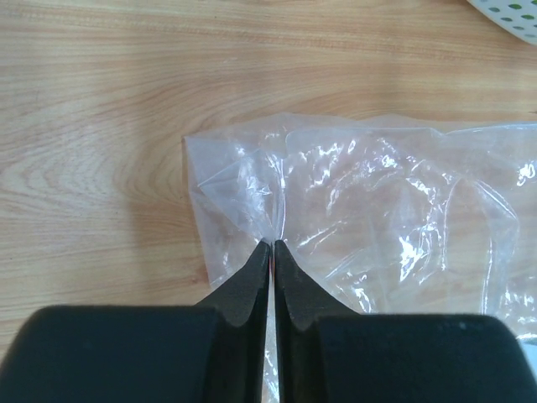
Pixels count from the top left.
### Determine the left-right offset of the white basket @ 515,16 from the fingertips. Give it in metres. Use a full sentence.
Seen from the wrist camera, the white basket @ 515,16 is offset from the fingertips by 0.126 metres to the right.

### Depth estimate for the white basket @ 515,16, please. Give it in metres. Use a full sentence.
In camera coordinates, the white basket @ 515,16 has a depth of 0.169 metres.

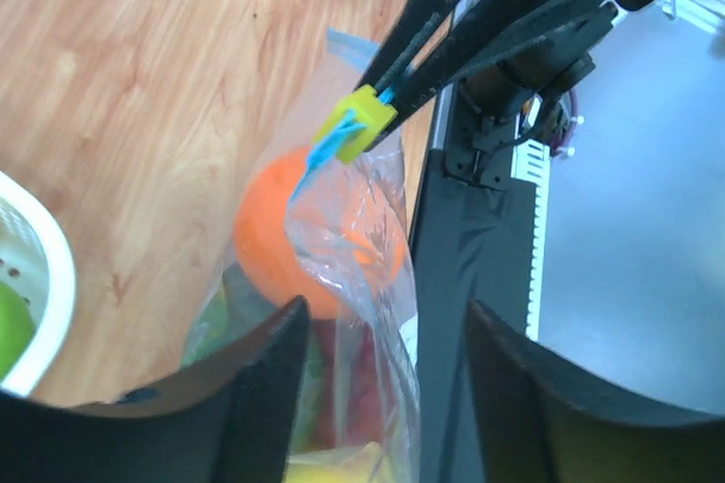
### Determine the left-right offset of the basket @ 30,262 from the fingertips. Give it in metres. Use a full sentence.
Seen from the wrist camera, the basket @ 30,262 is offset from the fingertips by 0.235 metres to the left.

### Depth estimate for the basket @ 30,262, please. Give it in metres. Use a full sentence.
In camera coordinates, the basket @ 30,262 has a depth of 0.302 metres.

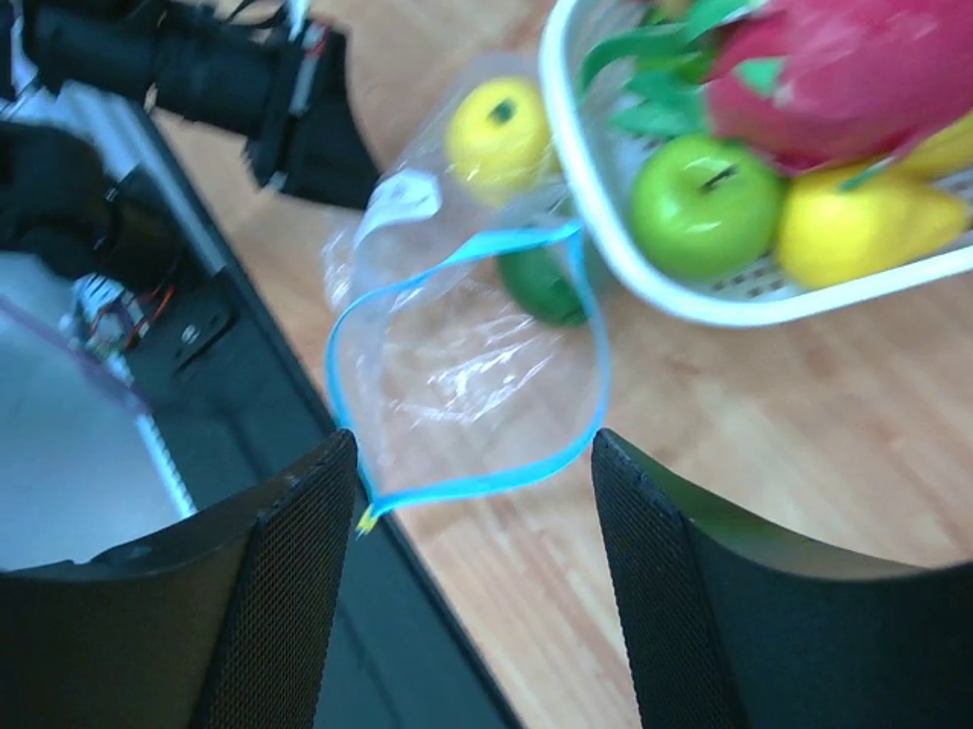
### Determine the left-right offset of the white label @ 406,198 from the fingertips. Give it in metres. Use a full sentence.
Seen from the wrist camera, the white label @ 406,198 is offset from the fingertips by 0.039 metres to the left.

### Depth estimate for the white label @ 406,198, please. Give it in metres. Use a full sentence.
In camera coordinates, the white label @ 406,198 has a depth of 0.318 metres.

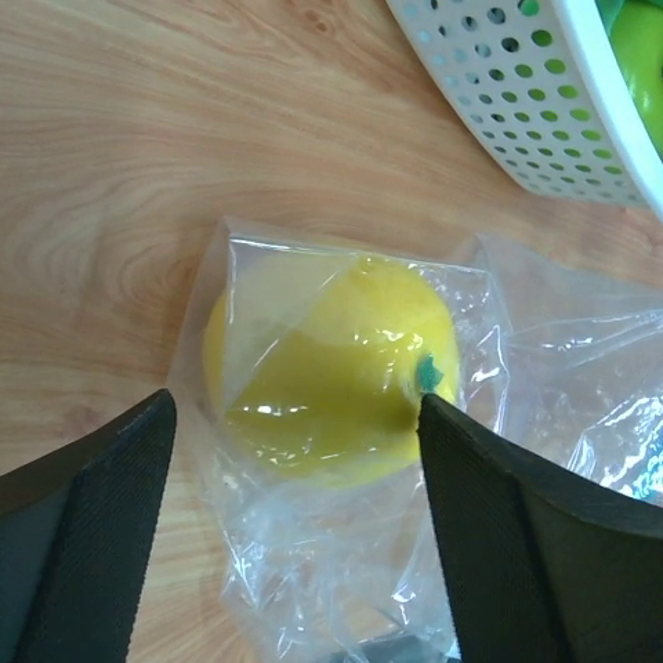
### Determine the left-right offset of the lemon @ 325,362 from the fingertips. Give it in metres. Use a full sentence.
Seen from the wrist camera, the lemon @ 325,362 is offset from the fingertips by 0.008 metres to the right.

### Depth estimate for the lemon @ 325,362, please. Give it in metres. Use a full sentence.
In camera coordinates, the lemon @ 325,362 has a depth of 0.145 metres.

